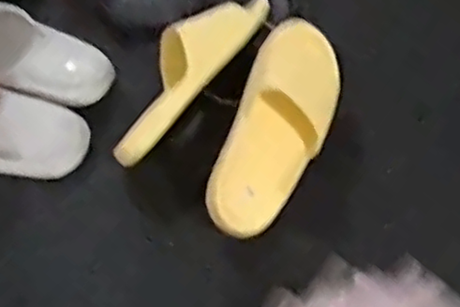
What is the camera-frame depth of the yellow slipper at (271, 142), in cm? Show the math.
Edges: (316, 27), (235, 237)
Real size across the line of sight ≈ 25.7 cm
Size in the image = √((316 − 235)² + (237 − 27)²) = 225 px
Focal length ≈ 670 px
Distance from the camera = focal length × real size / size in the image = 670 × 25.7 / 225 = 76.5 cm
